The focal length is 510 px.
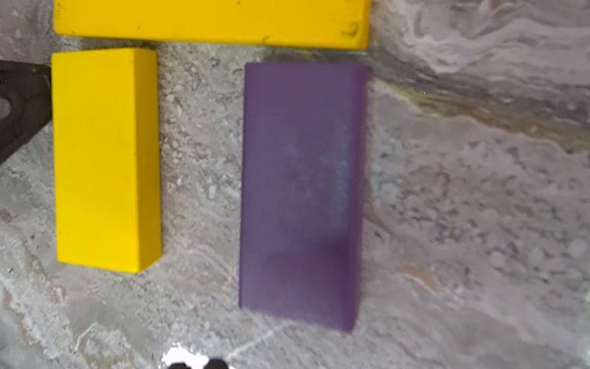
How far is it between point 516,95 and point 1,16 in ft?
0.527

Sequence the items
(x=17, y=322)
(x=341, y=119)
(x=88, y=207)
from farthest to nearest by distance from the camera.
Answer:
(x=17, y=322) > (x=88, y=207) > (x=341, y=119)

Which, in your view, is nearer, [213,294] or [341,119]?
[341,119]

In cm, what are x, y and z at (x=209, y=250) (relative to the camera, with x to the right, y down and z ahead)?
(-2.6, 1.8, 15.4)

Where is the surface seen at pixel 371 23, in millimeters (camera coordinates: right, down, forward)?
(19, -39, 133)

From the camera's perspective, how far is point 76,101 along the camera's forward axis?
0.140 metres

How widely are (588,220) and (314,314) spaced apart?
0.209ft

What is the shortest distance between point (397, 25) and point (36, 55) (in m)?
0.117

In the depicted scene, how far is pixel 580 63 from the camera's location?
0.411 feet

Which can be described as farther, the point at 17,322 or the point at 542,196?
the point at 17,322

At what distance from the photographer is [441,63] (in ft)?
0.430

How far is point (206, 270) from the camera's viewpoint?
0.508 feet

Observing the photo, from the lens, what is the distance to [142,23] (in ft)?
0.429

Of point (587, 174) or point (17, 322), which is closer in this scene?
point (587, 174)

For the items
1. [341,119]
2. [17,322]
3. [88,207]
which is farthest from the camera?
[17,322]

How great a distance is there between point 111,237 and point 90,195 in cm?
1.3

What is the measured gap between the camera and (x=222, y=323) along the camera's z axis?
156 millimetres

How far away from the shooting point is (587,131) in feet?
0.418

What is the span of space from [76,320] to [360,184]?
108mm

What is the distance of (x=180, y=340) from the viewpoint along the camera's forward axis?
0.526 feet

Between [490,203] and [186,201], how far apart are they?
0.080 m

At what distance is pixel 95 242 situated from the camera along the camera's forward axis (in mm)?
145

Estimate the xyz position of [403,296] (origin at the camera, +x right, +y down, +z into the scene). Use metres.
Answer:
(0.026, 0.025, 0.143)
